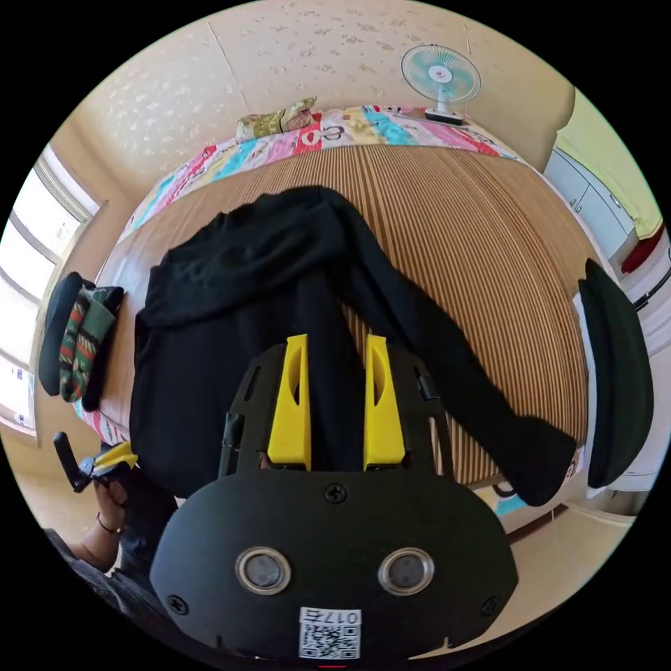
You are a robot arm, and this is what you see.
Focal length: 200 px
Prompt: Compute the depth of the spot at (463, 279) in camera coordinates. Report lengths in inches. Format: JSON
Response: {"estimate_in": 11.0}

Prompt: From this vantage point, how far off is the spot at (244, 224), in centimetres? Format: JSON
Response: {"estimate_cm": 37.5}

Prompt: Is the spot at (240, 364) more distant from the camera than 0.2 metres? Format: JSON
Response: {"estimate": true}

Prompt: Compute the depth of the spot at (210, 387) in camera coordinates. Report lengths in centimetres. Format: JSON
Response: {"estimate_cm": 28.0}

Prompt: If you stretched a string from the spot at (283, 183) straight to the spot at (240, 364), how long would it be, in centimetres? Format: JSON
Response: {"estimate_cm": 53.1}

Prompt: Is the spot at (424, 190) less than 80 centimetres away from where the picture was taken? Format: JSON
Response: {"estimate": true}

